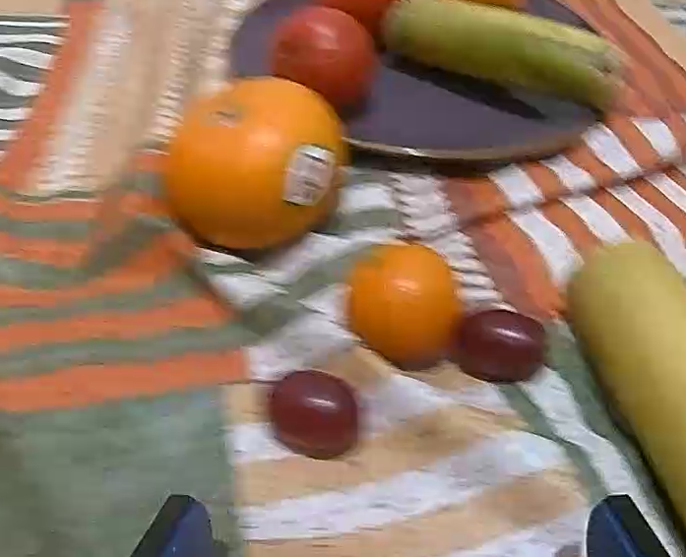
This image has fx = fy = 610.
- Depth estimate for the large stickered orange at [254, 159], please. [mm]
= 186
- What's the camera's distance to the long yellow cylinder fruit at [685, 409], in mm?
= 133
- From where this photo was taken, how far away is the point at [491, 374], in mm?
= 166
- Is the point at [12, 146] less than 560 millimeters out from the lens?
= Yes
